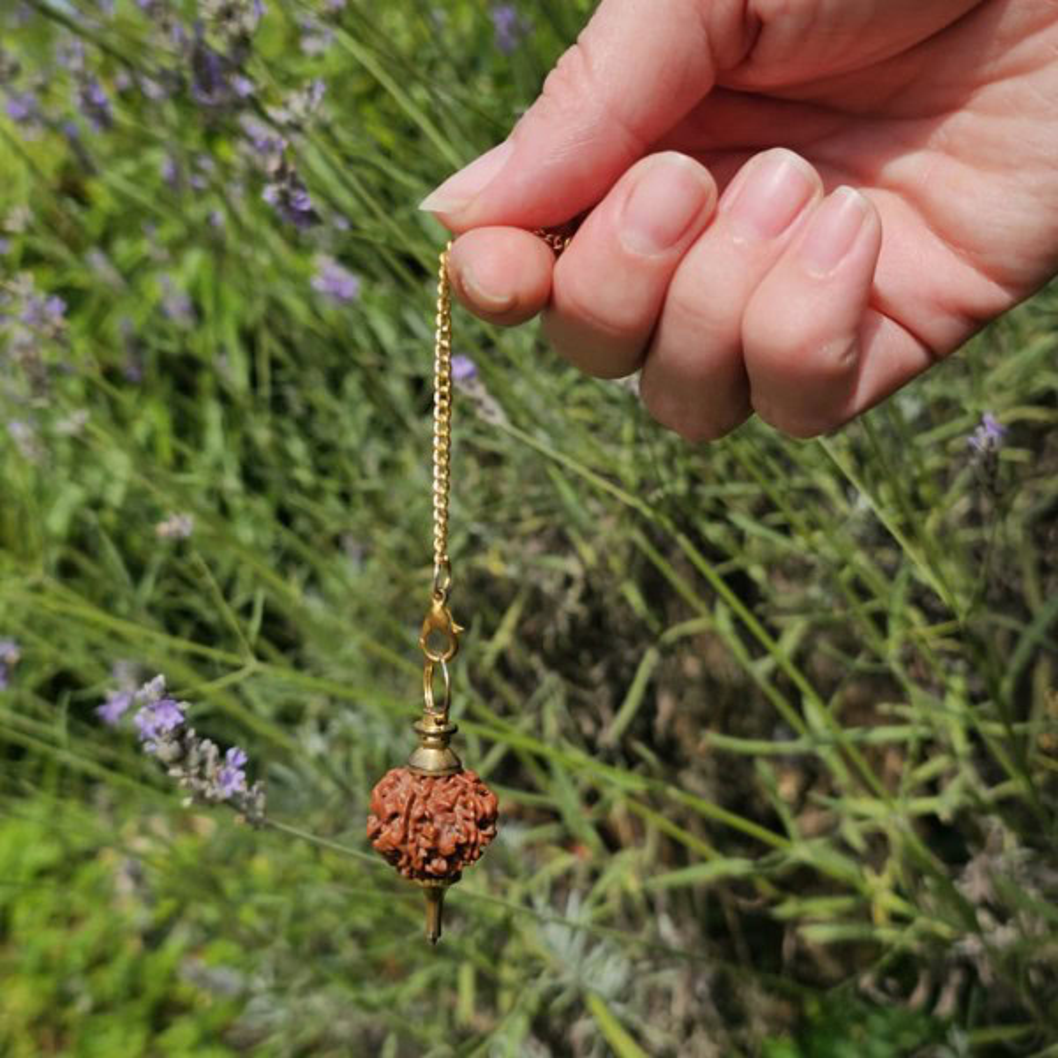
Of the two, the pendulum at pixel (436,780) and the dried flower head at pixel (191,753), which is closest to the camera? The pendulum.
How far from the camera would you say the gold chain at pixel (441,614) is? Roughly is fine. 31 cm.
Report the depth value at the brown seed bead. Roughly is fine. 30 cm.
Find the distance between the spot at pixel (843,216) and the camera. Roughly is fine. 29 cm.
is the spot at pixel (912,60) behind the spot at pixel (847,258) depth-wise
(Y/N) Y.
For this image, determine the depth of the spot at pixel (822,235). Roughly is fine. 29 cm.
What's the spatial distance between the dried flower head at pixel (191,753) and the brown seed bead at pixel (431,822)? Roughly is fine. 7 cm.
